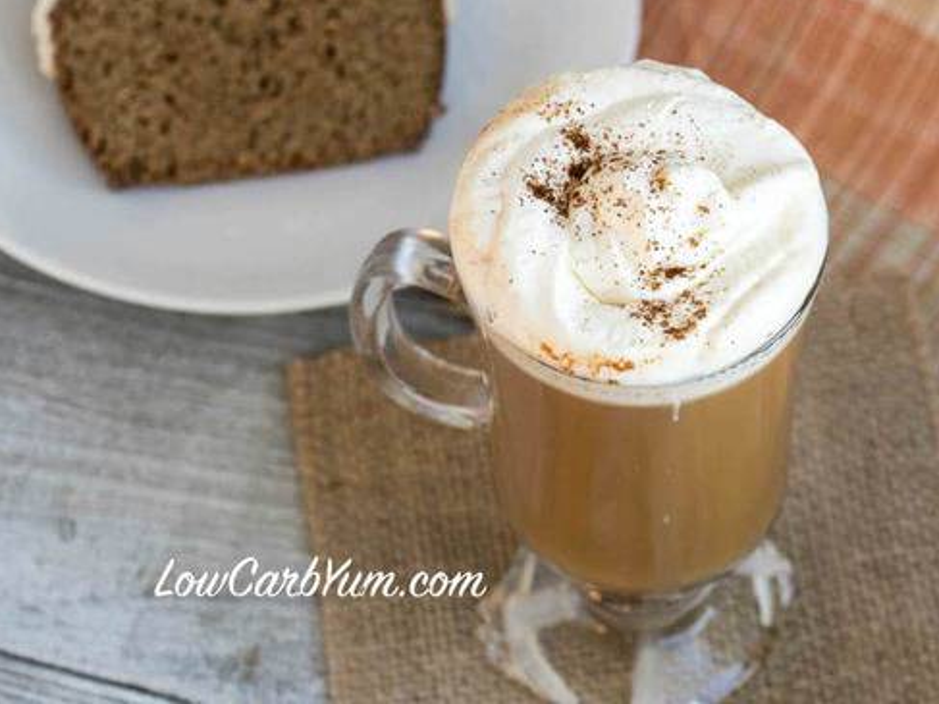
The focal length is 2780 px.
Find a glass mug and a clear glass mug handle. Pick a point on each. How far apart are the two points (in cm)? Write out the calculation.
Glass mug: pixel (606, 477), depth: about 58.5 cm
Clear glass mug handle: pixel (398, 346), depth: about 62.8 cm
Difference across the image: about 5.3 cm
Depth difference = 62.8 - 58.5 = 4.3 cm
Total distance = sqrt(difference across the image^2 + depth difference^2) = sqrt(5.3^2 + 4.3^2) = 6.8 cm
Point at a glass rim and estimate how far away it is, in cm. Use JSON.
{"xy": [702, 377], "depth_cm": 54.3}
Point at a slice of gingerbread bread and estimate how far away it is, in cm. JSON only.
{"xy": [249, 45], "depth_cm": 74.2}
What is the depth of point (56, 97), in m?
0.759
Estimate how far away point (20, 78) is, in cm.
76.1
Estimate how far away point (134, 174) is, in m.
0.738
